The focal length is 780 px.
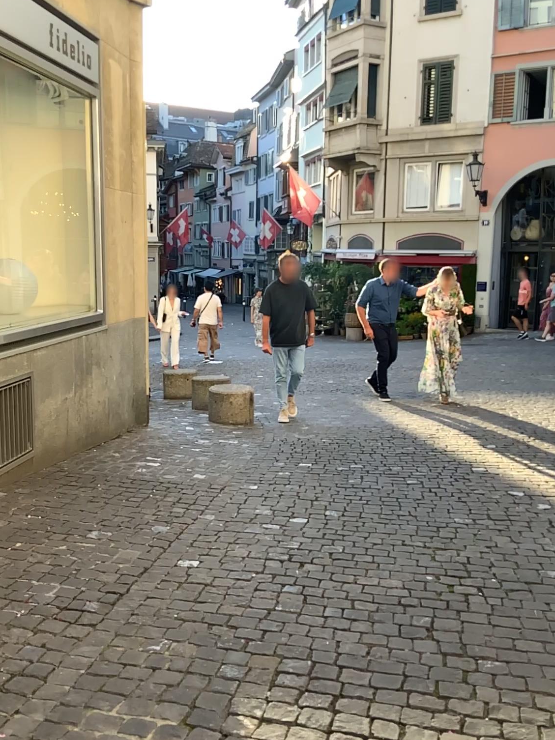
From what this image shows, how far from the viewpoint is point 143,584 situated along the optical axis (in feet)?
11.4

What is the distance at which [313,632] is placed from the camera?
3.06 metres

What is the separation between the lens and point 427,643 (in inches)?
118

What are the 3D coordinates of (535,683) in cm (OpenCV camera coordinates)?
(87, 107, 270)

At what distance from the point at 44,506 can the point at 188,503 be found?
2.79 feet

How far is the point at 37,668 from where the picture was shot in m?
2.65

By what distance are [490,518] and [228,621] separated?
2.16 metres

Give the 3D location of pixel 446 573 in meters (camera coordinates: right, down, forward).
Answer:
(0.80, 0.97, 3.77)

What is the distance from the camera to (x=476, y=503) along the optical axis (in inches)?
197

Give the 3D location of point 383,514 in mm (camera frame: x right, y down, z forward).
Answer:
(634, 867, 4719)

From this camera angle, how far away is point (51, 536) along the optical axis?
4.01m

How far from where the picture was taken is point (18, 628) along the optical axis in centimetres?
294

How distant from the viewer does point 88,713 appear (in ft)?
7.87

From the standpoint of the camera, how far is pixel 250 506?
15.7 feet
